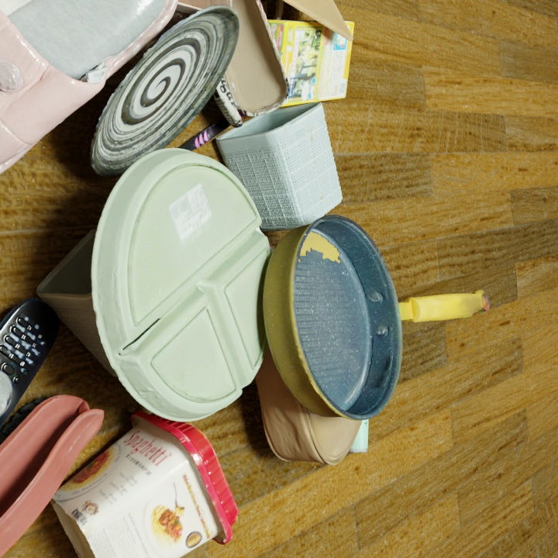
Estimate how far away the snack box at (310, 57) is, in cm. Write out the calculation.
Edges: (306, 21), (306, 103)
True span ≈ 9.2 cm
Span in the image = 103 - 21 = 82 px
Focal length ≈ 710 px
Distance = focal length × true span / span in the image = 710 × 9.2 / 82 = 79.7 cm
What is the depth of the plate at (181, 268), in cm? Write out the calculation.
Edges: (188, 151), (168, 419)
True span ≈ 22.5 cm
Span in the image = √((188 - 168)² + (419 - 151)²) = 269 px
Distance = focal length × true span / span in the image = 710 × 22.5 / 269 = 59.4 cm
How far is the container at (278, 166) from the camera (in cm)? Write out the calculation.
Edges: (265, 113), (305, 225)
True span ≈ 12.5 cm
Span in the image = √((305 - 265)² + (225 - 113)²) = 119 px
Distance = focal length × true span / span in the image = 710 × 12.5 / 119 = 74.6 cm
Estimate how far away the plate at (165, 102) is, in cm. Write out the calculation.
Edges: (235, 13), (94, 171)
True span ≈ 18.2 cm
Span in the image = √((235 - 94)² + (171 - 13)²) = 212 px
Distance = focal length × true span / span in the image = 710 × 18.2 / 212 = 61.0 cm
